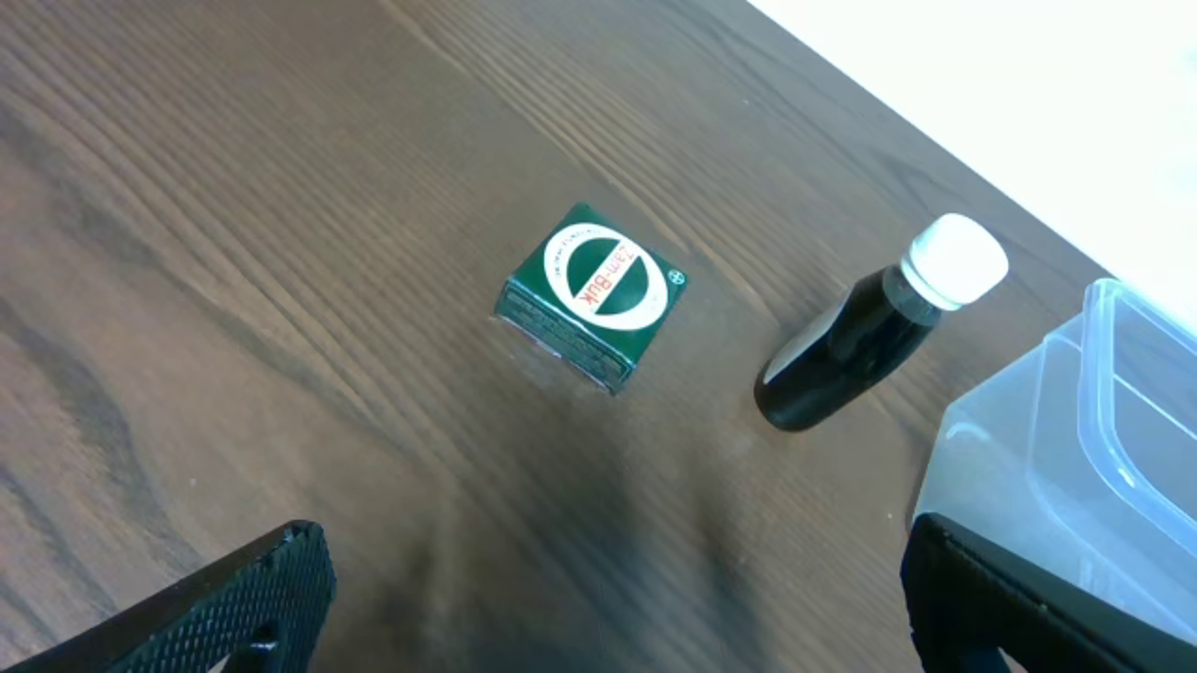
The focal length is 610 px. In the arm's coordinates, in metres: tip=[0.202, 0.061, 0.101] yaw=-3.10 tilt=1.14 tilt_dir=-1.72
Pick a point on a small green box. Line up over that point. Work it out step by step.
Small green box: pixel (591, 292)
Spot straight below the gripper: (452, 663)
Error right in the image ≈ 0.032 m
Error up in the image ≈ 0.135 m
Image right, in the arm's axes = (cos(yaw), sin(yaw)) = (cos(-3.10), sin(-3.10)) = (-0.999, -0.042)
Image up, in the arm's axes = (-sin(yaw), cos(yaw)) = (0.042, -0.999)
Move = error right × image right + error up × image up = 0.032 × (-0.999, -0.042) + 0.135 × (0.042, -0.999) = (-0.026, -0.136) m
Goal = tip + move = (0.202, 0.061) + (-0.026, -0.136) = (0.176, -0.075) m
Length of the move = √((-0.026)² + (-0.136)²) = 0.138 m
Already lined up (within 0.02 m)? 0.138 ≥ 0.02, so no
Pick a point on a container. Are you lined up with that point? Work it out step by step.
Container: pixel (1061, 470)
Spot straight below the gripper: (452, 663)
Error right in the image ≈ 0.192 m
Error up in the image ≈ 0.062 m
Image right, in the arm's axes = (cos(yaw), sin(yaw)) = (cos(-3.10), sin(-3.10)) = (-0.999, -0.042)
Image up, in the arm's axes = (-sin(yaw), cos(yaw)) = (0.042, -0.999)
Move = error right × image right + error up × image up = 0.192 × (-0.999, -0.042) + 0.062 × (0.042, -0.999) = (-0.189, -0.070) m
Goal = tip + move = (0.202, 0.061) + (-0.189, -0.070) = (0.013, -0.009) m
Length of the move = √((-0.189)² + (-0.070)²) = 0.202 m
Lined up (within 0.02 m)? 0.202 ≥ 0.02, so no
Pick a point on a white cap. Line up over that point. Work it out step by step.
White cap: pixel (954, 262)
Spot straight below the gripper: (452, 663)
Error right in the image ≈ 0.134 m
Error up in the image ≈ 0.118 m
Image right, in the arm's axes = (cos(yaw), sin(yaw)) = (cos(-3.10), sin(-3.10)) = (-0.999, -0.042)
Image up, in the arm's axes = (-sin(yaw), cos(yaw)) = (0.042, -0.999)
Move = error right × image right + error up × image up = 0.134 × (-0.999, -0.042) + 0.118 × (0.042, -0.999) = (-0.129, -0.124) m
Goal = tip + move = (0.202, 0.061) + (-0.129, -0.124) = (0.073, -0.063) m
Length of the move = √((-0.129)² + (-0.124)²) = 0.179 m
Already lined up (within 0.02 m)? 0.179 ≥ 0.02, so no
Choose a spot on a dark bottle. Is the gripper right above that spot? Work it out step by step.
Dark bottle: pixel (866, 335)
Spot straight below the gripper: (452, 663)
Error right in the image ≈ 0.130 m
Error up in the image ≈ 0.113 m
Image right, in the arm's axes = (cos(yaw), sin(yaw)) = (cos(-3.10), sin(-3.10)) = (-0.999, -0.042)
Image up, in the arm's axes = (-sin(yaw), cos(yaw)) = (0.042, -0.999)
Move = error right × image right + error up × image up = 0.130 × (-0.999, -0.042) + 0.113 × (0.042, -0.999) = (-0.125, -0.118) m
Goal = tip + move = (0.202, 0.061) + (-0.125, -0.118) = (0.077, -0.057) m
Length of the move = √((-0.125)² + (-0.118)²) = 0.172 m
Lined up (within 0.02 m)? 0.172 ≥ 0.02, so no
